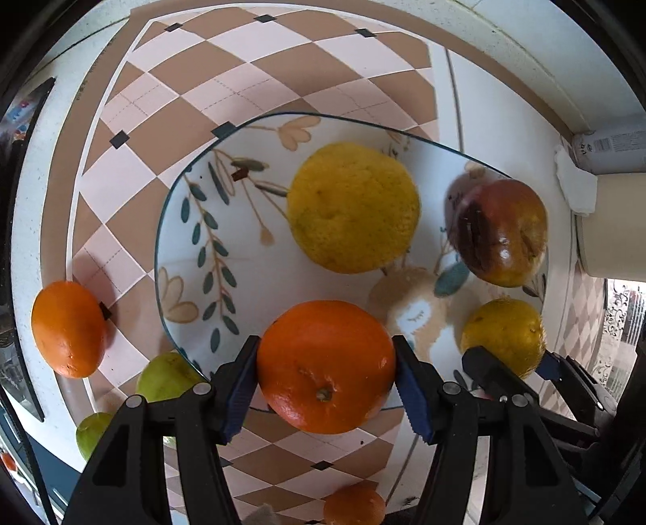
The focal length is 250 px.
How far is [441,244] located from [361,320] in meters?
0.087

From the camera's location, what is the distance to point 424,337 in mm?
152

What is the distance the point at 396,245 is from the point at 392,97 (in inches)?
4.96

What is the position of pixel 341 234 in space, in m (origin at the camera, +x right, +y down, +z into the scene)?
(0.006, -0.014, 0.088)

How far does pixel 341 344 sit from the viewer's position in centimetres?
8.8

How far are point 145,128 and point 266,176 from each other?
10.0 centimetres

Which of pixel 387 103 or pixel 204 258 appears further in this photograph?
pixel 387 103

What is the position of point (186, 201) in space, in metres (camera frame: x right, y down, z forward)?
(-0.067, -0.035, 0.102)

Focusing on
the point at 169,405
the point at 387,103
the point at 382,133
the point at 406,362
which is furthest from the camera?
the point at 387,103

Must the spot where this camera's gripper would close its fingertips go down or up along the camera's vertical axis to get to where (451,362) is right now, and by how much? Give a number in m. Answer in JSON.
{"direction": "down", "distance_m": 0.029}

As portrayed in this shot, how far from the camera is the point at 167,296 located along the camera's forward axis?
0.335 feet

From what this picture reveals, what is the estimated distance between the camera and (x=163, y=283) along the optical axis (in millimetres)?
101

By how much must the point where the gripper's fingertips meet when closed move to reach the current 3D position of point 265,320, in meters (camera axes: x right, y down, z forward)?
(-0.032, -0.010, 0.000)

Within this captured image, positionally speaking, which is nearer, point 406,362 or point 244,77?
point 406,362

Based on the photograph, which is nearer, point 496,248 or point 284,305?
point 496,248

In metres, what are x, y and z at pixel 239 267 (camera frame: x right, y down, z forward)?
(-0.045, -0.003, 0.125)

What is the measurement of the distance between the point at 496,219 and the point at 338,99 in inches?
4.76

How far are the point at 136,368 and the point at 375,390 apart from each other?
15.6cm

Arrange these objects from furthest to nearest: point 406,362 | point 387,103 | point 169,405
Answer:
point 387,103 → point 406,362 → point 169,405

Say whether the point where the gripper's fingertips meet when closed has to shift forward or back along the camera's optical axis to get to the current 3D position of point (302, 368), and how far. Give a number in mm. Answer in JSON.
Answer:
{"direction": "back", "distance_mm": 46}

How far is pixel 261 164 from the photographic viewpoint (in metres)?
0.116

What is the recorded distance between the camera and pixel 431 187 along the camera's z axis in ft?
0.452

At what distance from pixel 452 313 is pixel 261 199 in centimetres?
14.3

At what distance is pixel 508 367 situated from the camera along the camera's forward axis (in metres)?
0.098

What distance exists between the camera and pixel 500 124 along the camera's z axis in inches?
6.28

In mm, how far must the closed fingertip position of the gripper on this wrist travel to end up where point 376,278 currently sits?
46

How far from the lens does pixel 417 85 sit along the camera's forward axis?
0.141 meters
